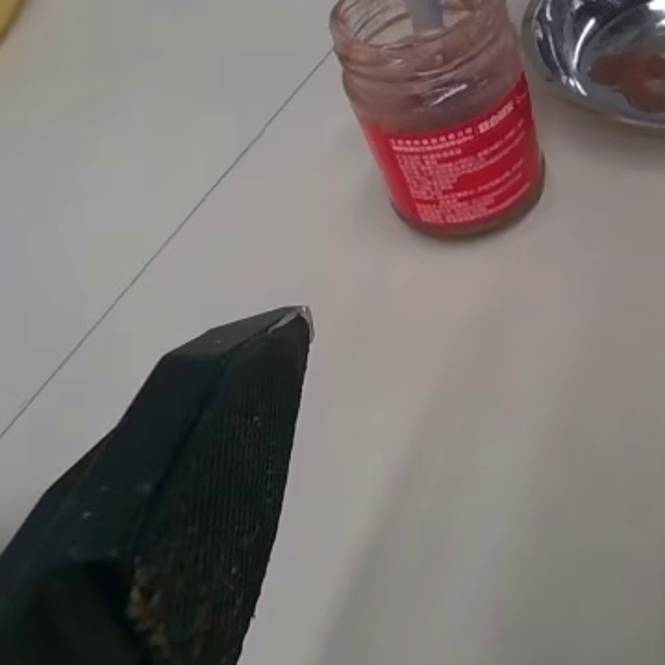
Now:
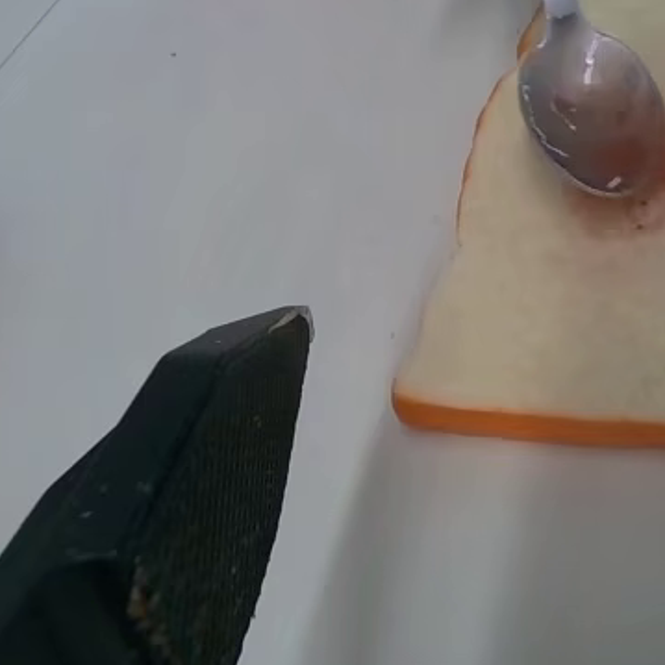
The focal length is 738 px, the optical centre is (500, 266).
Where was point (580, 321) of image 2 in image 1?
out of view
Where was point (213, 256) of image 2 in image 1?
out of view
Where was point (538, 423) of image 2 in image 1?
out of view
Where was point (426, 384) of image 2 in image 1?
out of view
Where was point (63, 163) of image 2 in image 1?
hidden
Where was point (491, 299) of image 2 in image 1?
out of view
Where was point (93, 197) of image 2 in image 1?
hidden
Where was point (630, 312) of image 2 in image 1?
out of view
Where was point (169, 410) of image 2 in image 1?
on the gripper
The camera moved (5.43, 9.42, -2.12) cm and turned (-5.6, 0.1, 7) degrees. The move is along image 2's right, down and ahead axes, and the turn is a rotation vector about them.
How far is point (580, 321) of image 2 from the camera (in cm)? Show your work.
In image 1: out of view, so can't triangulate
Estimated depth ≈ 15.1 cm
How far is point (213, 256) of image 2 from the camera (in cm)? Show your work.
In image 1: out of view, so can't triangulate
Estimated depth ≈ 19.8 cm
